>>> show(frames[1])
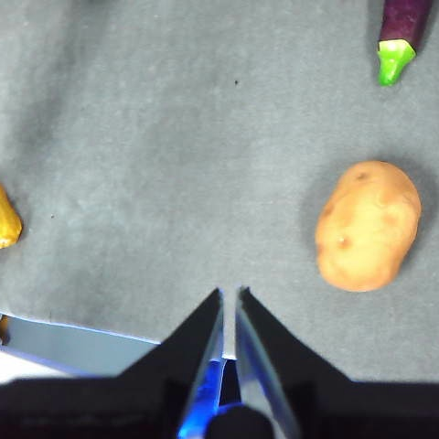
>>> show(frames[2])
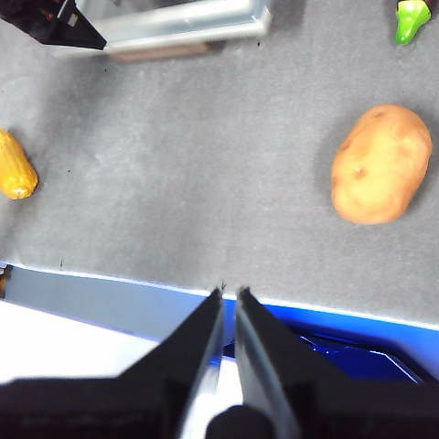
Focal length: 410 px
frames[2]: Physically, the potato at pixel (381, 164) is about 9.1 cm in length.
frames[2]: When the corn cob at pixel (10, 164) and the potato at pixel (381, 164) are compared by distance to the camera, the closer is the potato.
